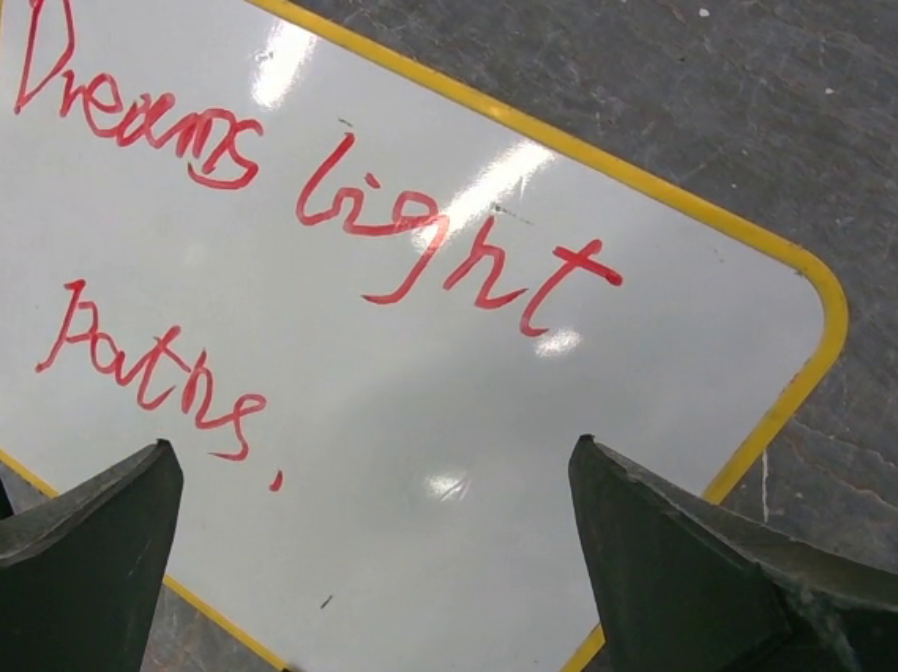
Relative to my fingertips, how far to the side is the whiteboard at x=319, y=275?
left 2 centimeters
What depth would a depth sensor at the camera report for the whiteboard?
26 centimeters
